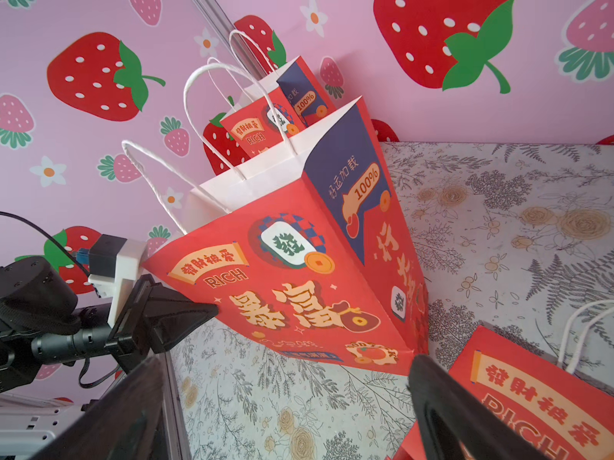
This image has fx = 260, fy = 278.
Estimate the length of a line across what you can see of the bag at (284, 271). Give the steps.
Physical size ≈ 24.1 cm
Edges: (200, 302), (406, 227)
Size in the image = √((406 − 200)² + (302 − 227)²) = 219 px
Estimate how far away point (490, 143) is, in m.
0.430
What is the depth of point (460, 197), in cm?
40.9
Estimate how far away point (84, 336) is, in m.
0.281
